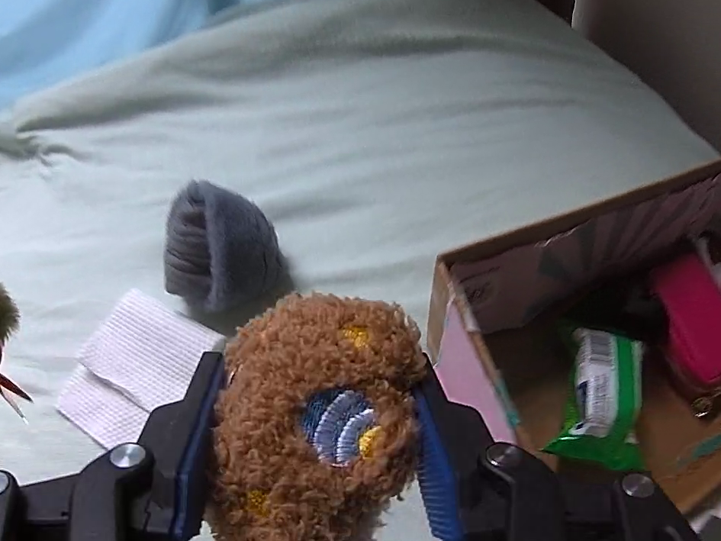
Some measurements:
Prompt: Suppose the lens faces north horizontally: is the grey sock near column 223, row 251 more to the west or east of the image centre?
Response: west

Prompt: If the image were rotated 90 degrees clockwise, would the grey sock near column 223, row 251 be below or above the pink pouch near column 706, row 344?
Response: above

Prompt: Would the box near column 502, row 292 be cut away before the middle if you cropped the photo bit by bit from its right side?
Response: yes

